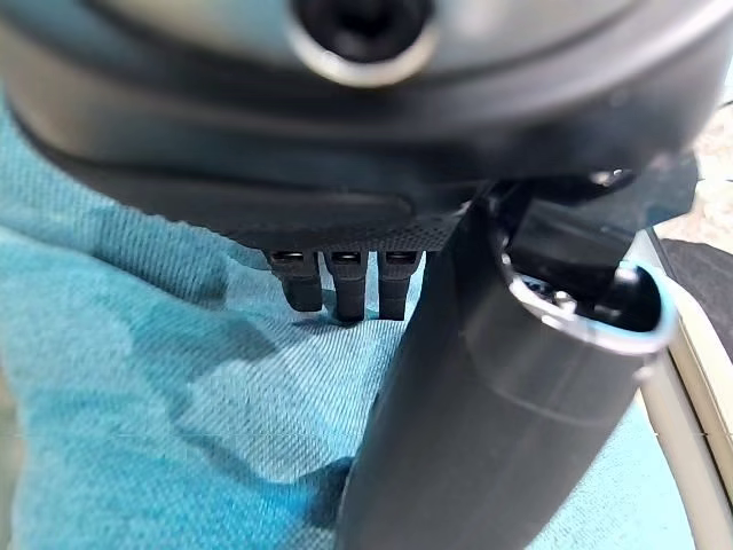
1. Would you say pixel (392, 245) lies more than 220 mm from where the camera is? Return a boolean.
false
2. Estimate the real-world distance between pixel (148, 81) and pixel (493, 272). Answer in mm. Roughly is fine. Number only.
59
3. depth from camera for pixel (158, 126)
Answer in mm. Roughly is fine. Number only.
51
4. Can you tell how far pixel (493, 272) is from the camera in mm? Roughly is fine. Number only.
63
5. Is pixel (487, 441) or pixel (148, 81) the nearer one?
pixel (148, 81)
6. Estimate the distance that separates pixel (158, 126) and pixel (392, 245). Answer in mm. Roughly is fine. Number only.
58
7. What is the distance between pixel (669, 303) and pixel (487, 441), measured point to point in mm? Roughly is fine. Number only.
43
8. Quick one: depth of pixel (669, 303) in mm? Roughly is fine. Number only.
65
